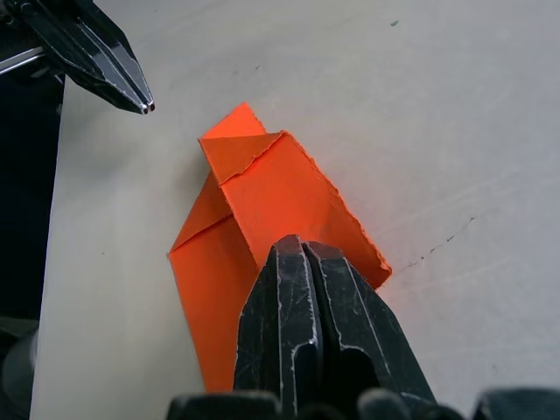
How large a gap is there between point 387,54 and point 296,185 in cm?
10.9

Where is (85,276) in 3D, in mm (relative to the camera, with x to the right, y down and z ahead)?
(-105, 37, 182)

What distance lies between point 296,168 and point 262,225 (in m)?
0.02

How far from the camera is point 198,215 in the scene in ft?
0.56

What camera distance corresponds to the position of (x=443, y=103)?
6.02 inches

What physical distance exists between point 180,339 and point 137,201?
0.09 metres

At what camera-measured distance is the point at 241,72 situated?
0.22 metres

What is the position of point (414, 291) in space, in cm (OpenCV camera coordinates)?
(4.6, 2.9, 11.9)

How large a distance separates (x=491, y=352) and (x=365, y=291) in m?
0.06

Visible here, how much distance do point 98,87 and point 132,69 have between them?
0.058ft

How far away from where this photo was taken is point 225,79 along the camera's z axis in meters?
0.23

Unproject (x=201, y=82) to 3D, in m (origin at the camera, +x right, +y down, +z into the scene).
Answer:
(-0.054, -0.086, 0.233)

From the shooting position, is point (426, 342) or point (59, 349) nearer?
point (426, 342)

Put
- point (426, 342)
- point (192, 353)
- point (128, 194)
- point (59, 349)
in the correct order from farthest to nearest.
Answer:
point (128, 194) → point (59, 349) → point (192, 353) → point (426, 342)

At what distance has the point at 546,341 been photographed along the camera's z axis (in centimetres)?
9.9

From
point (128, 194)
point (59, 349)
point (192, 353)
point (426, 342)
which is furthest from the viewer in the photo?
point (128, 194)

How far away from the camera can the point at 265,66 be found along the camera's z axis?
21.6cm

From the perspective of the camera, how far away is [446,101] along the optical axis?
0.15 meters

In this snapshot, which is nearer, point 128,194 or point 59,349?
point 59,349

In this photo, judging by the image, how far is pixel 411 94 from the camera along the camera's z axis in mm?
163

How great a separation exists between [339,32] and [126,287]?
18.8cm

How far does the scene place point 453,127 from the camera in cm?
14.5

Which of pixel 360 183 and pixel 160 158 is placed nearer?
pixel 360 183
